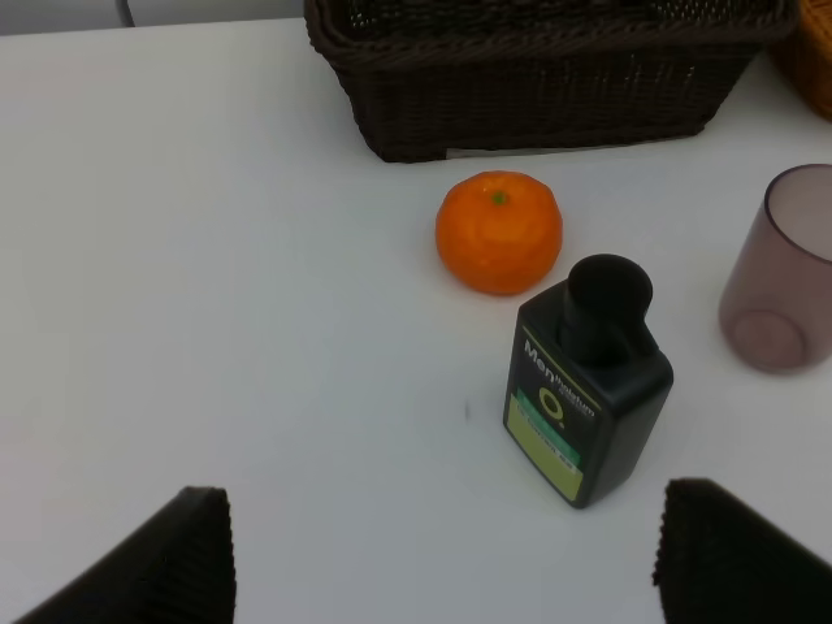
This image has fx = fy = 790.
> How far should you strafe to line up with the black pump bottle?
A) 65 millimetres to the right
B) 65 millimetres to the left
A) 65 millimetres to the right
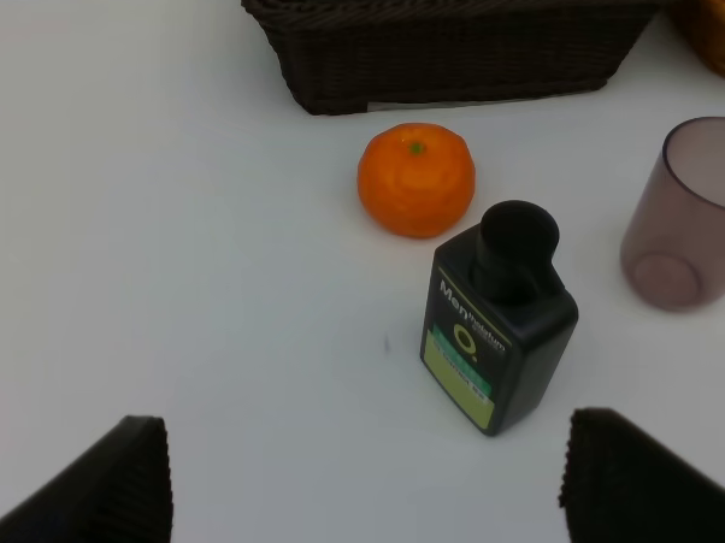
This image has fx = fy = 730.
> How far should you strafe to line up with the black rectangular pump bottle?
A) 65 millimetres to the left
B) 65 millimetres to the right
B) 65 millimetres to the right
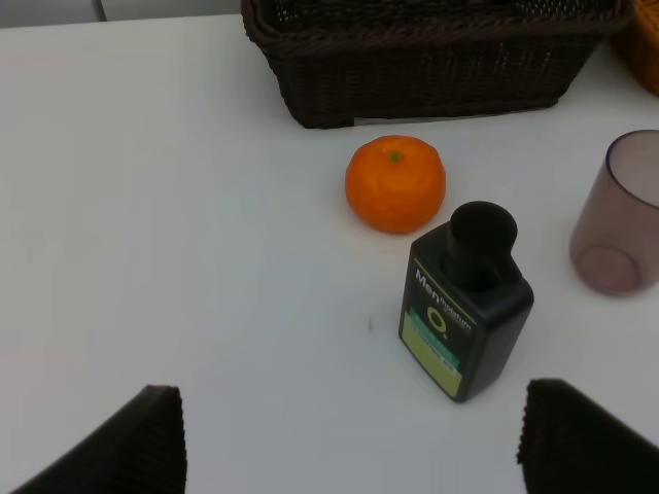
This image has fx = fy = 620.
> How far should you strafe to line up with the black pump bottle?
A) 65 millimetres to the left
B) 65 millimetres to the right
B) 65 millimetres to the right
